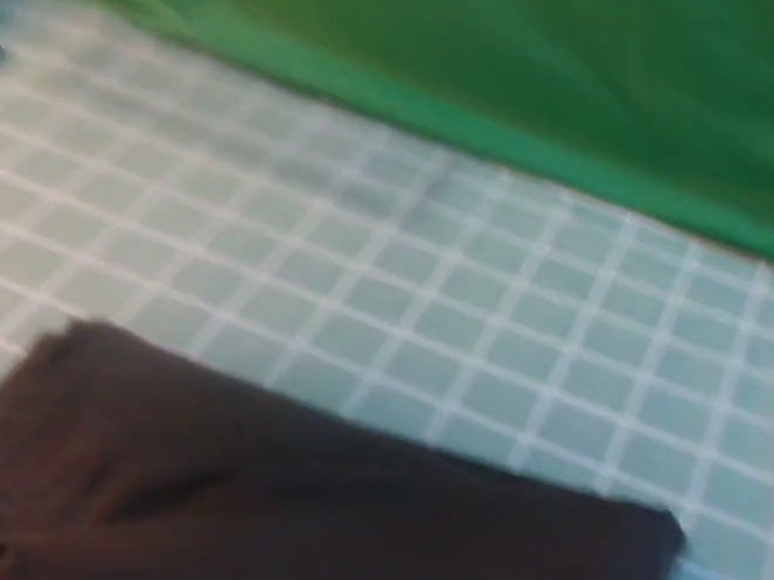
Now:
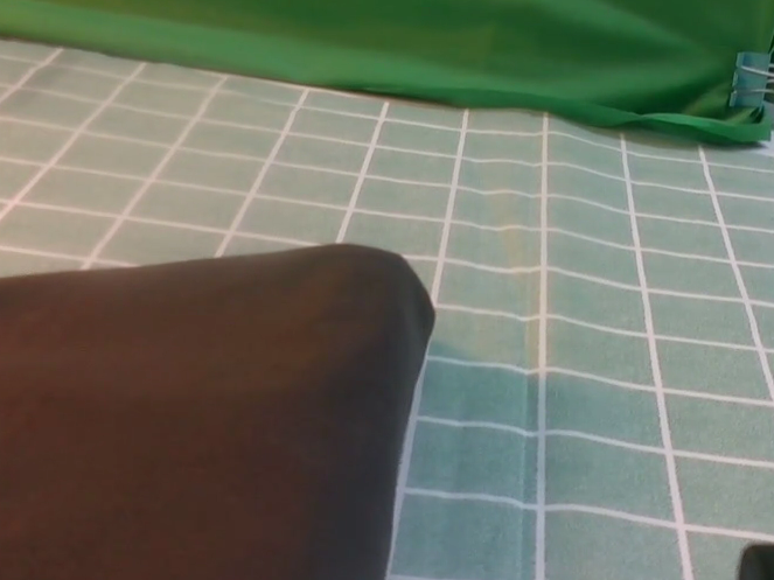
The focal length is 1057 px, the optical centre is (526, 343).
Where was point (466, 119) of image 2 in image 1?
[761, 276]
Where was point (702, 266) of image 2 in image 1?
out of view
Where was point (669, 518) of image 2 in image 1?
out of view
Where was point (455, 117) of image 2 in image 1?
[751, 270]
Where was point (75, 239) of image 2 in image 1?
[440, 381]
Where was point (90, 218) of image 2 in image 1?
[452, 359]
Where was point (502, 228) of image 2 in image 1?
[767, 422]
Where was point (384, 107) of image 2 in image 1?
[691, 250]
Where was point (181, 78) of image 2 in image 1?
[535, 196]
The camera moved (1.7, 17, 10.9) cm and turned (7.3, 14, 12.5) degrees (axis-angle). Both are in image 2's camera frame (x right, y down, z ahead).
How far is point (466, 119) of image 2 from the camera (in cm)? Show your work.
Same point in image 1: (761, 276)
Lens distortion: small
Without the rotation = (761, 276) rotated by (-7.3, -14, -12.5) degrees = (495, 390)
Disparity in y = 390 - 119 = 271 px
Pixels from centre = 390 - 343 = 47 px
Depth = (focal length * move down - pixels from centre * move ahead) / disparity = (1057 * 17 - 47 * 10.9) / 271 = (17969 - 512.3) / 271 = 17456.7 / 271 = 64.4 cm
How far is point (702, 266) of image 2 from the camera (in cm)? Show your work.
Same point in image 1: out of view, so can't triangulate
Depth by eye ~ 52.5 cm
